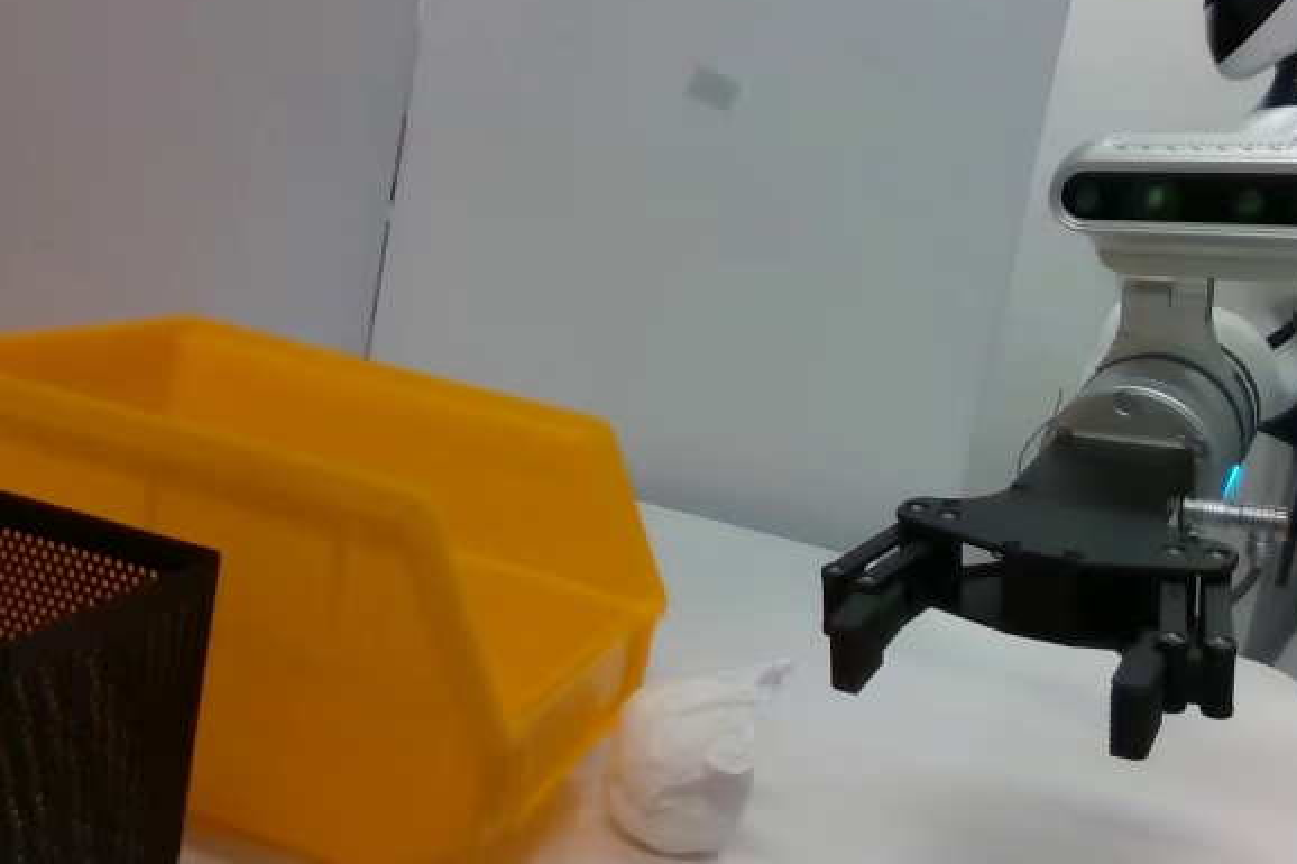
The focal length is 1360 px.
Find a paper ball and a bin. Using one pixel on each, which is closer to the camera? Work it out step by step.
Paper ball: at (685, 764), depth ≈ 42.2 cm
Bin: at (339, 553), depth ≈ 37.2 cm
Compare the depths: 37.2 < 42.2
Closer to the camera: bin
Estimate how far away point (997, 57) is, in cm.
82.4
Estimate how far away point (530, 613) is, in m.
0.49
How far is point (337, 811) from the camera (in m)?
0.39
